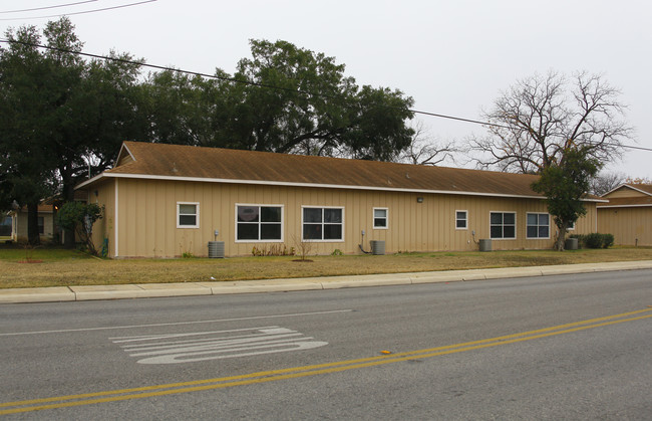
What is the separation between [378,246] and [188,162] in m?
9.34

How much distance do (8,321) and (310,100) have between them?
33666 millimetres

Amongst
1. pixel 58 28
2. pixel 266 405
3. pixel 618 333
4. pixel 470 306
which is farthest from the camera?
pixel 58 28

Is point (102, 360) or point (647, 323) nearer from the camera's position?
point (102, 360)

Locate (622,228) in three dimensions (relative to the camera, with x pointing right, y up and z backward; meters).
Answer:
(21.64, -1.32, -40.34)

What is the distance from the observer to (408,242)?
27328 mm

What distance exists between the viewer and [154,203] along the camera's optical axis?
21250 mm

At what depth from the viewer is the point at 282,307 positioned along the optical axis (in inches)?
436

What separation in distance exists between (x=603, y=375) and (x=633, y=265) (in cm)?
1881

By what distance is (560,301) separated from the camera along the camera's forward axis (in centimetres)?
1198

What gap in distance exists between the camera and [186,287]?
44.8ft

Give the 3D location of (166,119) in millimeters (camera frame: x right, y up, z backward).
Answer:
(-9924, 5662, -34281)

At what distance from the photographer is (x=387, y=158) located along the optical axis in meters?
45.0

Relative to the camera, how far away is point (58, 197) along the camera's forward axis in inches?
1367

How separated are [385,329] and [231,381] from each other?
3.62 metres

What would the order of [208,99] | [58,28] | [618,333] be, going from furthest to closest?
[208,99]
[58,28]
[618,333]

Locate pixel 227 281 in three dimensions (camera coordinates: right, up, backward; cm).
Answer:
(-271, -196, -1518)

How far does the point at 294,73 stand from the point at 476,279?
28.3 metres

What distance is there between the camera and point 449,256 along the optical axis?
80.4ft

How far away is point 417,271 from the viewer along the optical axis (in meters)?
18.7

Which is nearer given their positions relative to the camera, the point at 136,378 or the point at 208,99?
the point at 136,378

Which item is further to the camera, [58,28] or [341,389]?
[58,28]

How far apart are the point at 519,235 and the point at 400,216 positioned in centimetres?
849
